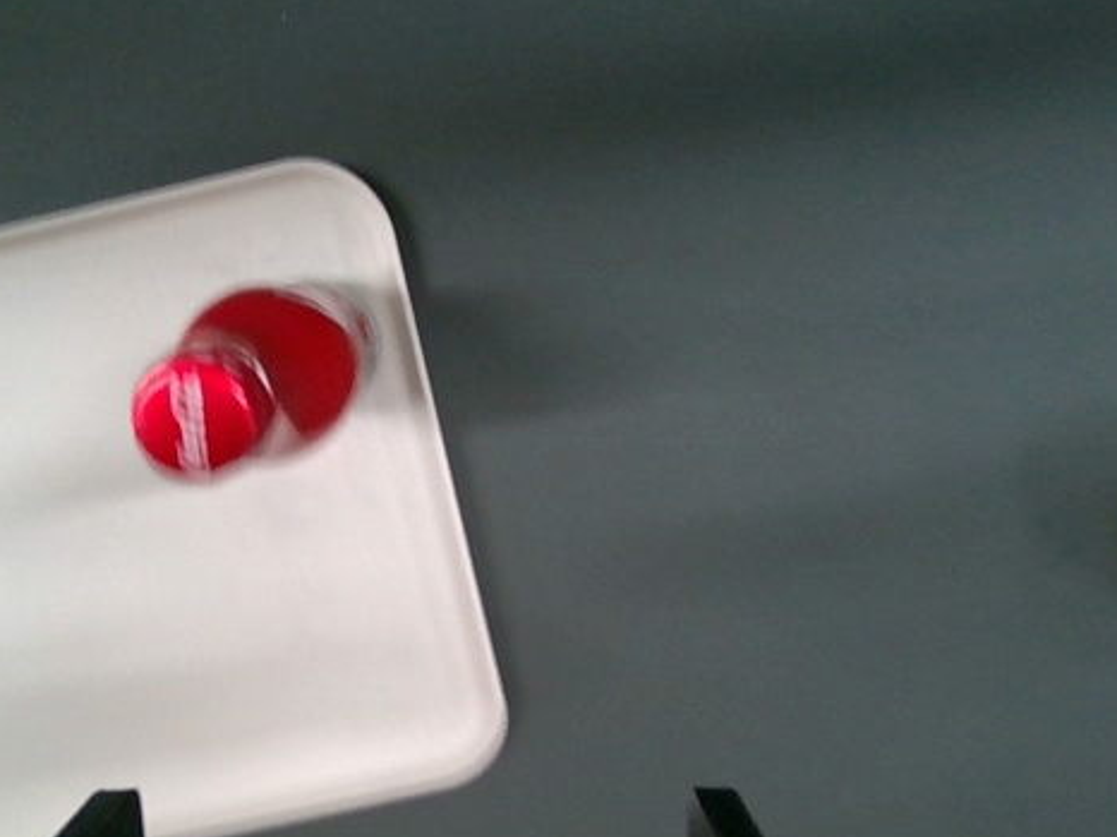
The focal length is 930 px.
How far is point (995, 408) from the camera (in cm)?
38.1
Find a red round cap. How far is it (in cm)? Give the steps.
Position in the image: (204, 406)
Endpoints: (140, 440), (263, 379)
Span in the image = sqrt((263 - 140)^2 + (440 - 379)^2) = 137 px
Physical span ≈ 3.0 cm
Distance from the camera = focal length * physical span / span in the image = 930 * 3.0 / 137 = 20.4 cm
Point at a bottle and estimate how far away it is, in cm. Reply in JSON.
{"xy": [269, 368], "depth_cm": 21.1}
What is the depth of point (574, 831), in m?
0.42
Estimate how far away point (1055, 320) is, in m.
0.37
